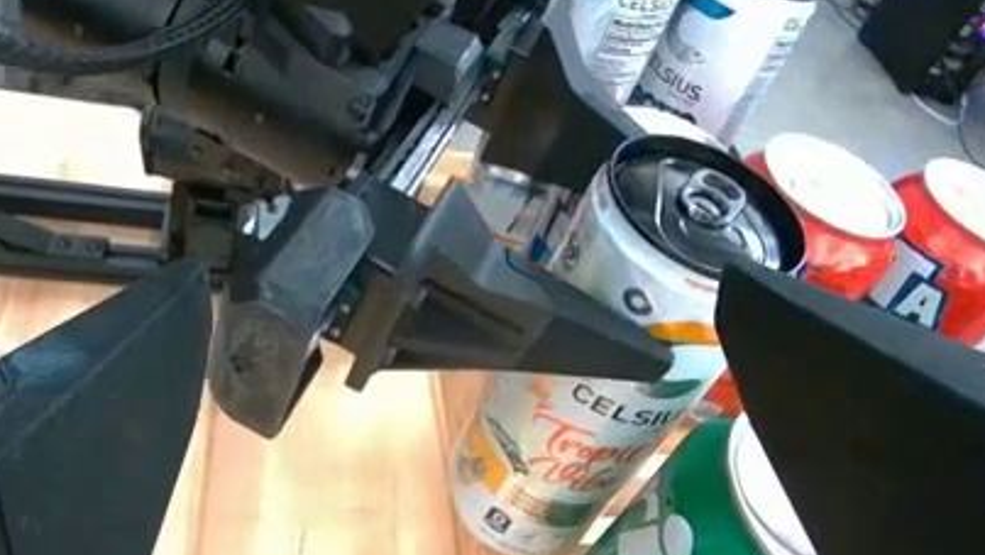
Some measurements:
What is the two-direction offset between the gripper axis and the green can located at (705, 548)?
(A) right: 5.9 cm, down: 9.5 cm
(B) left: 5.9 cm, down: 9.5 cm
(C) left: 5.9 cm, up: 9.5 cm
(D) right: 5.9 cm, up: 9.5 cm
(A) right: 5.9 cm, down: 9.5 cm
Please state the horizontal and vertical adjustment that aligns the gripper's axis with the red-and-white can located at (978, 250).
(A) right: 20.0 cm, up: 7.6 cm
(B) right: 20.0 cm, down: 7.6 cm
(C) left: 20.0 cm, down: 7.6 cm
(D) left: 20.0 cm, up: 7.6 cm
(B) right: 20.0 cm, down: 7.6 cm
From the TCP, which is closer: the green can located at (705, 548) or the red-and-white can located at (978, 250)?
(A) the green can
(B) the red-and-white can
(A) the green can
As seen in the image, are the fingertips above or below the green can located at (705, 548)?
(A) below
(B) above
(B) above
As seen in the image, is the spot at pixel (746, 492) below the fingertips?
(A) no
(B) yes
(B) yes
